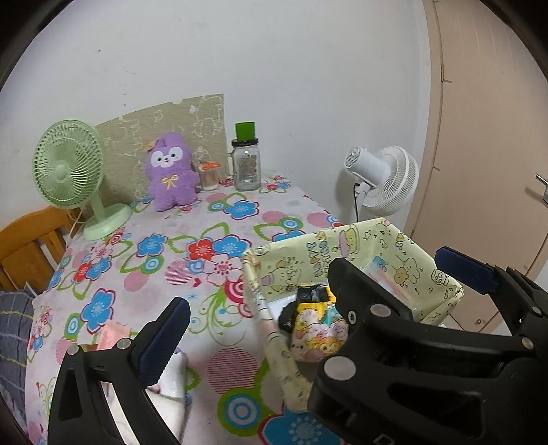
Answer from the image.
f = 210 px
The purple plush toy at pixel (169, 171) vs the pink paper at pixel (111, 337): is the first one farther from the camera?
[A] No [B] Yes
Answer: [B]
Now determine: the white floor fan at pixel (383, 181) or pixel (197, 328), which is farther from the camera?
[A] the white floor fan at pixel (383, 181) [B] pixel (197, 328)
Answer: [A]
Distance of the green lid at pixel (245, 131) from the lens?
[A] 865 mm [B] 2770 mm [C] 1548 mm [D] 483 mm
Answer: [D]
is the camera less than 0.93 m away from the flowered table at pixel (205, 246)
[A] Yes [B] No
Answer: [A]
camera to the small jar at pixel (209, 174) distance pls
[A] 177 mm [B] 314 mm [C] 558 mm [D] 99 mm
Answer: [C]
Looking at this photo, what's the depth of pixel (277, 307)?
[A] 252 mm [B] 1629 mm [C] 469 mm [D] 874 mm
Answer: [A]
